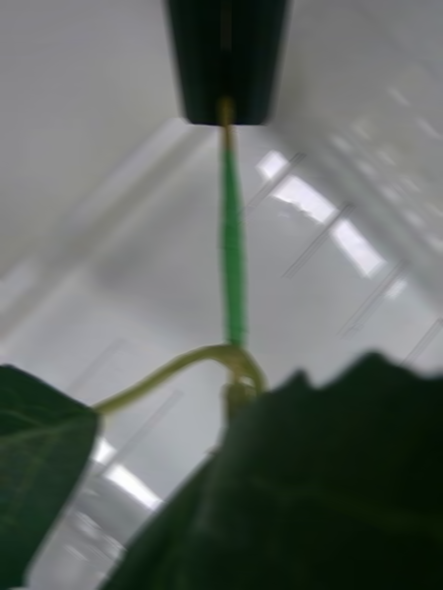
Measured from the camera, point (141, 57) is 24.9 cm away.
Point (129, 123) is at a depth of 24.7 cm.
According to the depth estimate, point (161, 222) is 24.1 cm from the camera.
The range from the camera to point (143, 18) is 25.0 cm.
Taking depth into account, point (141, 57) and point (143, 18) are 2.8 cm apart.
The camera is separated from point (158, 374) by 23.4 cm.
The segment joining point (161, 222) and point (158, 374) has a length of 10.0 cm.
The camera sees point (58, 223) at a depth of 23.9 cm.
